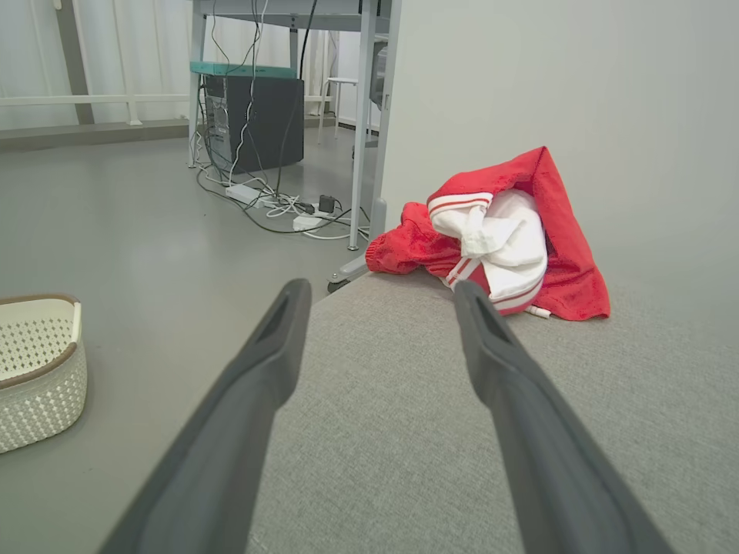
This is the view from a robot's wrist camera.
Of point (128, 37) and point (517, 88), the more distant from the viewpoint is point (128, 37).
Of point (412, 366) and point (597, 60), the more distant from the viewpoint is point (597, 60).
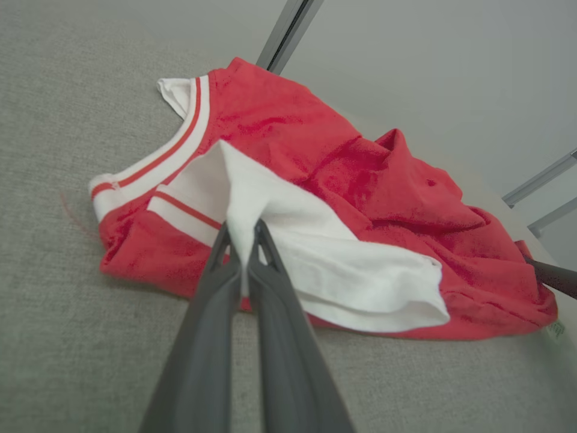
Of point (141, 315) and point (152, 119), the more distant from the viewpoint is point (152, 119).
Of point (437, 414) and point (416, 230), the more distant from the viewpoint is point (416, 230).
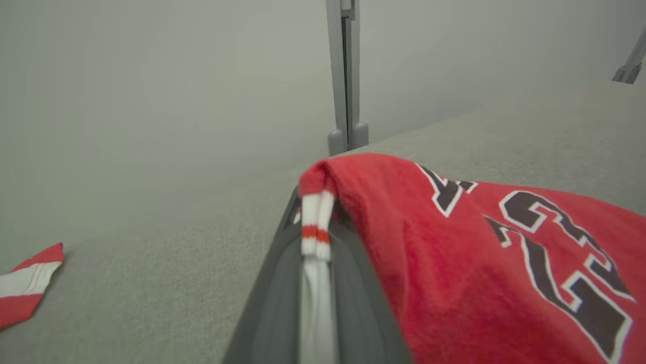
Of point (143, 259) and point (322, 55), the more distant from the viewpoint is point (322, 55).
Of point (567, 59) and point (434, 23), the more distant from the viewpoint is point (567, 59).
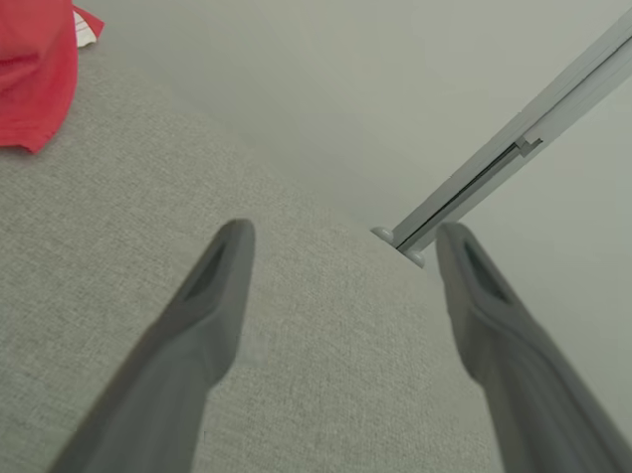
Of point (545, 10) and point (436, 338), the more distant from the viewpoint is point (545, 10).
Of point (507, 320) and point (283, 459), the more distant from the viewpoint is point (283, 459).
